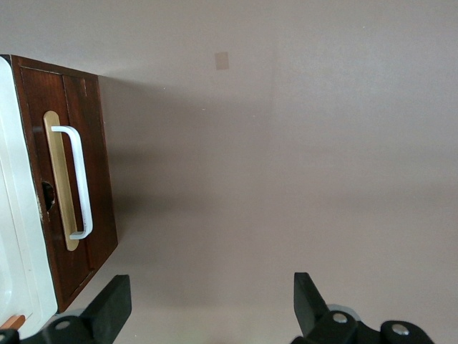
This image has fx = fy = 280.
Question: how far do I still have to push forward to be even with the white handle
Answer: 236 mm along the approach axis.

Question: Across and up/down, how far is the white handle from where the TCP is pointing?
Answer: Roughly 203 mm left and 64 mm up.

